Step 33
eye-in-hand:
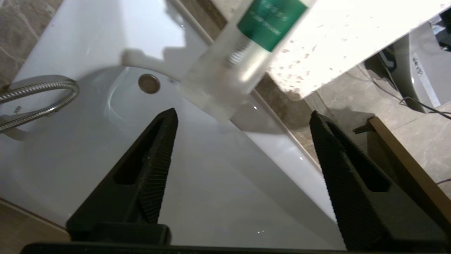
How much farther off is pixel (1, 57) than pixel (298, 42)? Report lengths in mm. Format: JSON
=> {"answer_mm": 207}
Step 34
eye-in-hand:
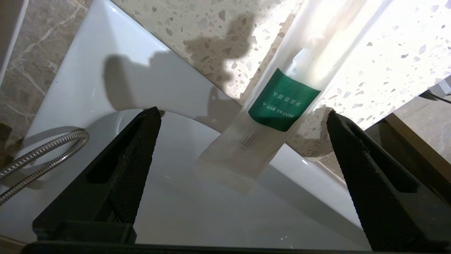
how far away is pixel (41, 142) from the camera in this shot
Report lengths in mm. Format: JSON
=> {"answer_mm": 346}
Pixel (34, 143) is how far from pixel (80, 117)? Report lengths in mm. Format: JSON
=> {"answer_mm": 83}
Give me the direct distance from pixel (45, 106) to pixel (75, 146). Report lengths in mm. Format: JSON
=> {"answer_mm": 77}
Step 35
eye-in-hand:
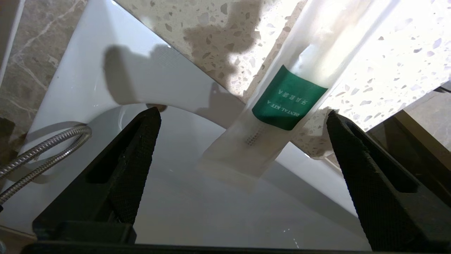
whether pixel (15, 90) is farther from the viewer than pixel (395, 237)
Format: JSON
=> {"answer": true}
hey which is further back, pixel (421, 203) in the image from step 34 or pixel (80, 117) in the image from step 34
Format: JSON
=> {"answer": "pixel (80, 117) in the image from step 34"}
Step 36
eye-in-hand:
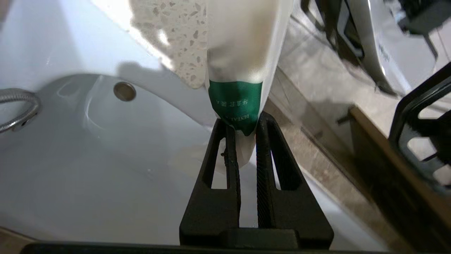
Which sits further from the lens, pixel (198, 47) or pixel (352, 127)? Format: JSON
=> {"answer": "pixel (352, 127)"}
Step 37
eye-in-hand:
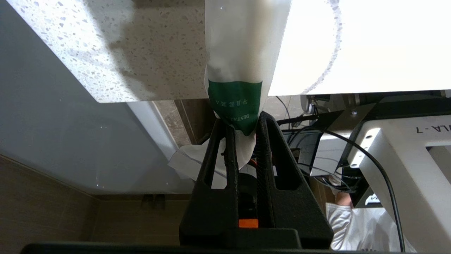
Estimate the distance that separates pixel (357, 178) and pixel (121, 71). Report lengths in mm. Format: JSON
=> {"answer_mm": 503}
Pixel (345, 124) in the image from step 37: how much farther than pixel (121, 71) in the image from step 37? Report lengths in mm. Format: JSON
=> {"answer_mm": 166}
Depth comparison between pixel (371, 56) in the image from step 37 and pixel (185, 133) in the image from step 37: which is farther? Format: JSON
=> {"answer": "pixel (185, 133) in the image from step 37"}
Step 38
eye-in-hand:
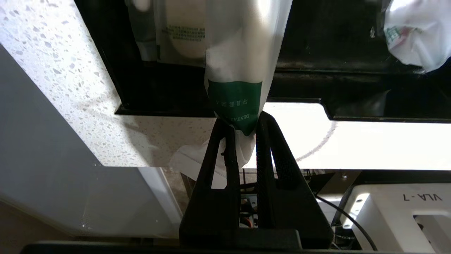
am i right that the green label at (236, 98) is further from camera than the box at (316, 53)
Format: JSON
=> {"answer": false}
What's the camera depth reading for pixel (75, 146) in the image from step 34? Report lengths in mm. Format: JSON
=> {"answer_mm": 367}
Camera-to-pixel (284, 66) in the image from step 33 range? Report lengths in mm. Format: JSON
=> {"answer_mm": 146}
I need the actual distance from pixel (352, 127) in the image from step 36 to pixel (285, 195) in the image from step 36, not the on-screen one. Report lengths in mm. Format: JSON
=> {"answer_mm": 1180}
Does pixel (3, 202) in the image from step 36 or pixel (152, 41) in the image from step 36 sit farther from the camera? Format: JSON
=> {"answer": "pixel (3, 202) in the image from step 36"}
